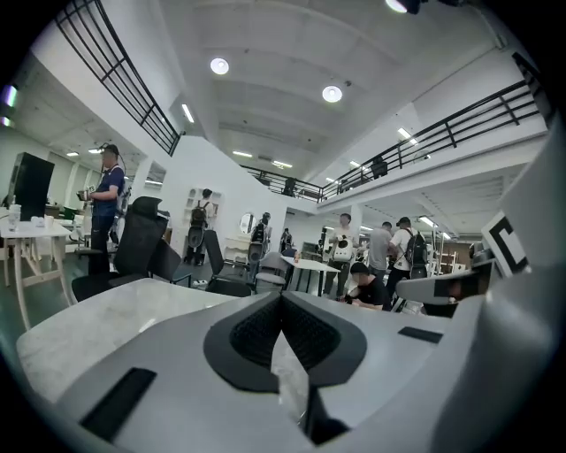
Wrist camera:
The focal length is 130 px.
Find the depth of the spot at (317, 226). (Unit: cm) Depth: 611.2 cm.
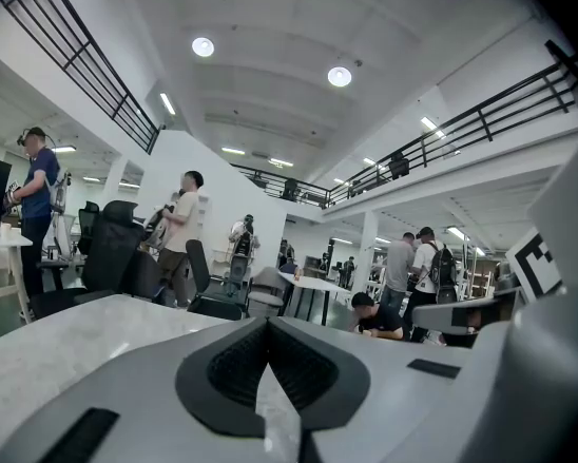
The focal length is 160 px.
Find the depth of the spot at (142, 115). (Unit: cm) Depth: 264.2 cm.
